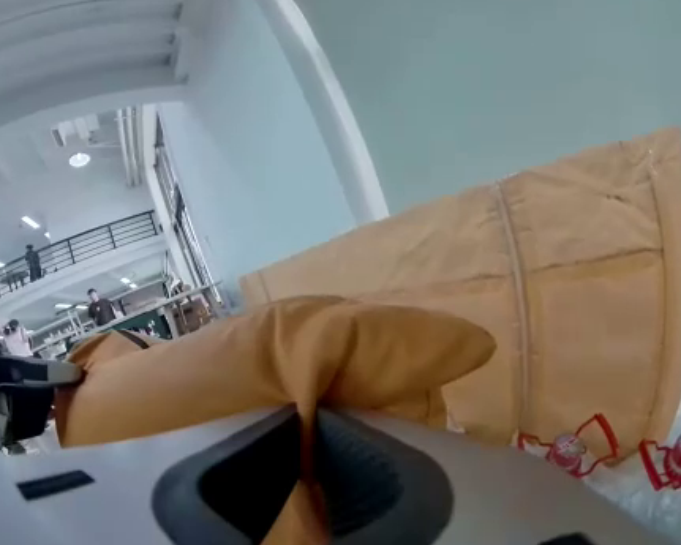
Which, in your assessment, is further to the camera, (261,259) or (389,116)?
(261,259)

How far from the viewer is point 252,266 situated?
158.2cm

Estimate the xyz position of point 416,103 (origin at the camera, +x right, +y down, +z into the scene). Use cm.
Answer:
(27.3, -57.6, 72.0)

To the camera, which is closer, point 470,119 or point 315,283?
point 470,119

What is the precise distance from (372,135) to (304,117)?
0.27 meters

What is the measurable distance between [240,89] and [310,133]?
61.0 cm

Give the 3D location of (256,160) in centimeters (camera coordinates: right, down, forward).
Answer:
(-41.4, -58.2, 110.7)

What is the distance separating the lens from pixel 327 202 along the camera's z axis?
876 mm

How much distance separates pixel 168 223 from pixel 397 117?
604.2 centimetres

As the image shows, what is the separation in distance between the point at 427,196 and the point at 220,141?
131.8 cm

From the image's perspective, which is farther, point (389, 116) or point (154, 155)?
point (154, 155)

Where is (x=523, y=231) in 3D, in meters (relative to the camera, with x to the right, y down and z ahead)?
(0.397, -0.090, 0.458)

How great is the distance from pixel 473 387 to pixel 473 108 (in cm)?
82.9

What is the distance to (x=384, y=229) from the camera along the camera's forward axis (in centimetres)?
70.7

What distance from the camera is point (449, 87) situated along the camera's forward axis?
0.63 meters

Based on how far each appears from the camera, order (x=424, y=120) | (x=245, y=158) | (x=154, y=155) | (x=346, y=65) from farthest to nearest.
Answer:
1. (x=154, y=155)
2. (x=245, y=158)
3. (x=346, y=65)
4. (x=424, y=120)

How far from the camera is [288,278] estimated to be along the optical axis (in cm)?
116.2

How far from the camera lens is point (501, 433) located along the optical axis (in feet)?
1.88

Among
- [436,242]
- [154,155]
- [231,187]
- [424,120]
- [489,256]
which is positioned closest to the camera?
[489,256]

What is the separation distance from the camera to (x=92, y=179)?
3809mm

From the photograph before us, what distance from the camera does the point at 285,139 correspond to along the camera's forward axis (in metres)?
0.91

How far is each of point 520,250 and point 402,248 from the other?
306mm

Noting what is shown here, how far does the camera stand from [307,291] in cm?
107.4
